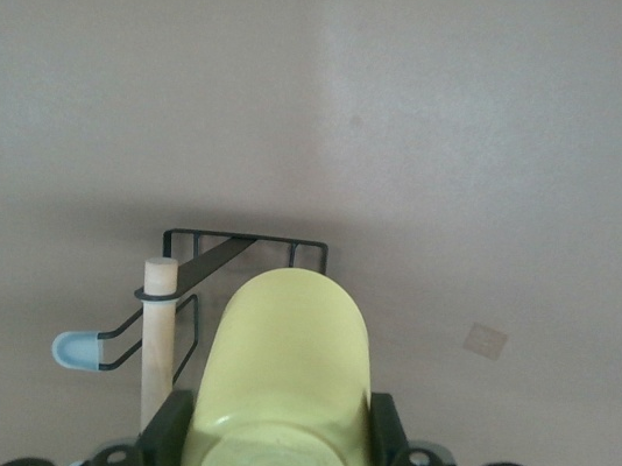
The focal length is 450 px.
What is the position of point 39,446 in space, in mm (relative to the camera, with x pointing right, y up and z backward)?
(-251, -197, -406)

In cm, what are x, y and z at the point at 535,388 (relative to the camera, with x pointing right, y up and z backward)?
(18.0, -12.5, -35.4)

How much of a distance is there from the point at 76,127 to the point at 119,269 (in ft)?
0.391

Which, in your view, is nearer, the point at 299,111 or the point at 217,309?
the point at 299,111

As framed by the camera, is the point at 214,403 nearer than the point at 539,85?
Yes

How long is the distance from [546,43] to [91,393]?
18.21 inches

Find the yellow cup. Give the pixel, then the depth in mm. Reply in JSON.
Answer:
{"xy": [282, 376], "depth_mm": 131}

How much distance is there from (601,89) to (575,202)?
82 mm

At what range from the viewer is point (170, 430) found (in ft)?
0.422

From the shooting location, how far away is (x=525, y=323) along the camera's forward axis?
1.144ft

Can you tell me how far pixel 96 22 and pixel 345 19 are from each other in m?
0.191

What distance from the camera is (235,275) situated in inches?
14.42

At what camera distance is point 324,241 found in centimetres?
35.6

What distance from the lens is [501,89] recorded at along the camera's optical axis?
330 millimetres

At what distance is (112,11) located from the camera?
1.145 ft

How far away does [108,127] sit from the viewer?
1.184 feet

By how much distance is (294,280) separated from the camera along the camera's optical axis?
0.190 metres
